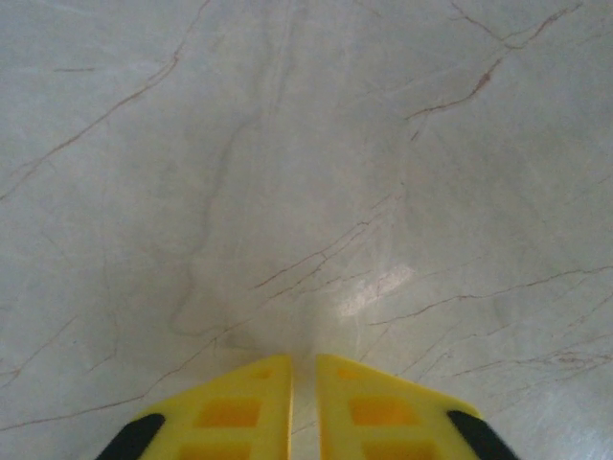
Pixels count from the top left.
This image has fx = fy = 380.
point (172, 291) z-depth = 8.3 centimetres
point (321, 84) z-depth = 8.3 centimetres
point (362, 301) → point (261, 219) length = 3.4 centimetres
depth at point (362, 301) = 9.6 centimetres
